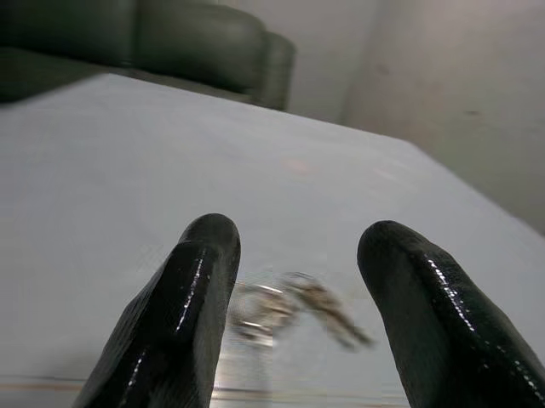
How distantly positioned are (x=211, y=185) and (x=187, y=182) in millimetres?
26

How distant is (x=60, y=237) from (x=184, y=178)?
152 millimetres

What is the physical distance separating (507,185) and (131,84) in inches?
36.10

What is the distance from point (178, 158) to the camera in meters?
0.420

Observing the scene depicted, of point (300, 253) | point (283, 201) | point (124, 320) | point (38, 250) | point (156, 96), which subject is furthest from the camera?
point (156, 96)

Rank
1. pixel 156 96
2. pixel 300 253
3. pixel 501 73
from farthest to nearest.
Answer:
pixel 501 73, pixel 156 96, pixel 300 253

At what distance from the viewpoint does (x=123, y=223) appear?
10.62 inches

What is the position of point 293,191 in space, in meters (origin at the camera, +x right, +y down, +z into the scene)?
(0.021, -0.016, 0.418)

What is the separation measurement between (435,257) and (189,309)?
0.052 meters

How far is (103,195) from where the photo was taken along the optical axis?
0.301m

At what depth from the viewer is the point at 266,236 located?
1.010 ft

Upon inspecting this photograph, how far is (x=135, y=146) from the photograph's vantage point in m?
0.418

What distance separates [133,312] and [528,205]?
967mm

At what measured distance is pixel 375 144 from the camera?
787 millimetres

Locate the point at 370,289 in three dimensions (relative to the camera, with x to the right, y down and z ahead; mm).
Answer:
(27, 25, 99)

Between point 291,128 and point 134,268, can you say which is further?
point 291,128

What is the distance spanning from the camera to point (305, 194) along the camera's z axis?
419 mm

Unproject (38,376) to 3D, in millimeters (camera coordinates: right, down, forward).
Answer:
(-107, 78, 153)

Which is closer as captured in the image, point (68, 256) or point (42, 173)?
point (68, 256)

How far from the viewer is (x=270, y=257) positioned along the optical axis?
0.280 metres

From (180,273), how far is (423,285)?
4.9 cm

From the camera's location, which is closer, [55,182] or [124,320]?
[124,320]

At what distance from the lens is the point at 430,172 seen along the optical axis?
731mm
